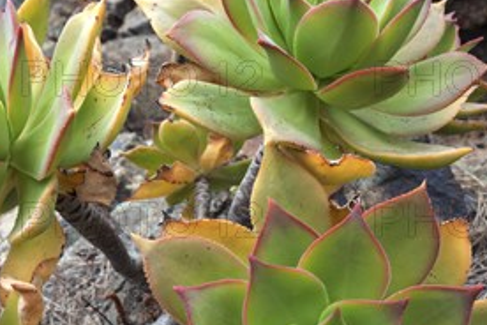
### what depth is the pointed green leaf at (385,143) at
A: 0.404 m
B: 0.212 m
A: 0.404 m

